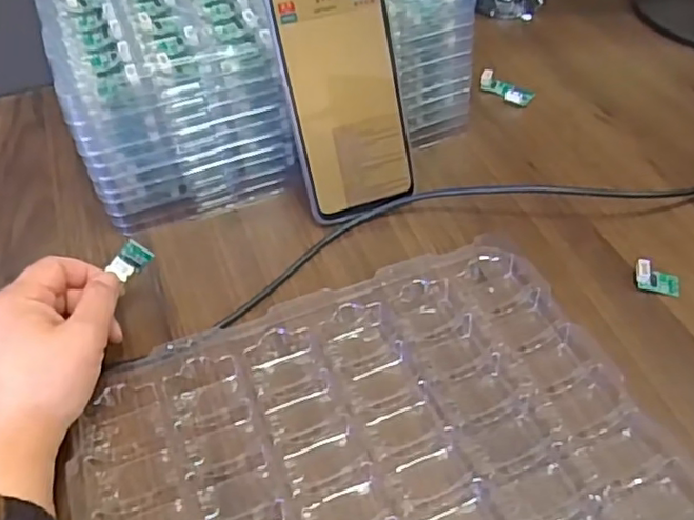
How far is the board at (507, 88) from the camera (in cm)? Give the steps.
Edges: (480, 77), (529, 103)
Physical size ~ 4.7 cm
Size in pixels = sqrt((529 - 480)**2 + (103 - 77)**2) = 55 px
Focal length ~ 670 px
Distance from the camera = focal length * physical size / size in pixels = 670 * 4.7 / 55 = 57.3 cm
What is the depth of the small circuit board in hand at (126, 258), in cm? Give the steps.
Edges: (144, 246), (117, 279)
Physical size ~ 2.5 cm
Size in pixels = sqrt((144 - 117)**2 + (279 - 246)**2) = 43 px
Distance from the camera = focal length * physical size / size in pixels = 670 * 2.5 / 43 = 39.0 cm
